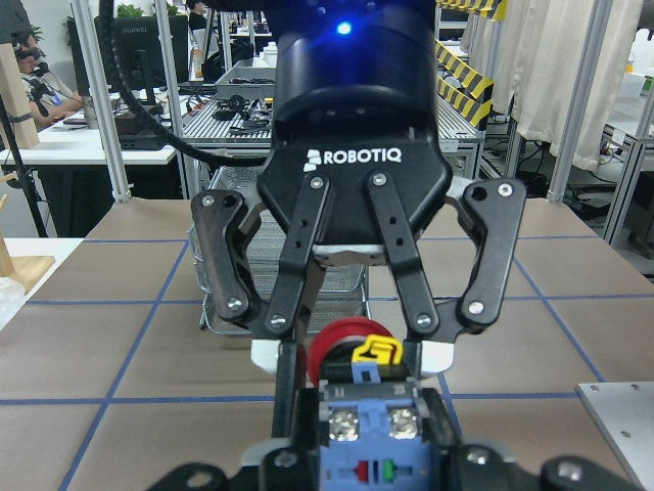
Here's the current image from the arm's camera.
Which one is more distant from the lens: the point at (181, 291) or the point at (364, 128)?
A) the point at (181, 291) B) the point at (364, 128)
=> A) the point at (181, 291)
Which one is more distant from the lens: the point at (511, 360) or the point at (344, 92)?
A) the point at (344, 92) B) the point at (511, 360)
=> B) the point at (511, 360)
how far the point at (308, 80) from the point at (229, 314)
A) 10.2 cm B) 15.2 cm
=> A) 10.2 cm
Range to the point at (229, 314)?
A) 39.7 cm B) 19.2 cm C) 27.6 cm
=> B) 19.2 cm
Estimate the camera's range to the point at (367, 161).
A) 102.2 cm B) 34.7 cm C) 20.2 cm D) 59.5 cm
=> C) 20.2 cm
Looking at this photo, what's the depth of the point at (308, 80)?
A) 19.8 cm B) 30.8 cm
=> A) 19.8 cm
Taking depth into account, what's the distance between the point at (181, 291) and the point at (367, 161)?
A) 47.9 cm B) 75.1 cm C) 117.8 cm
=> B) 75.1 cm
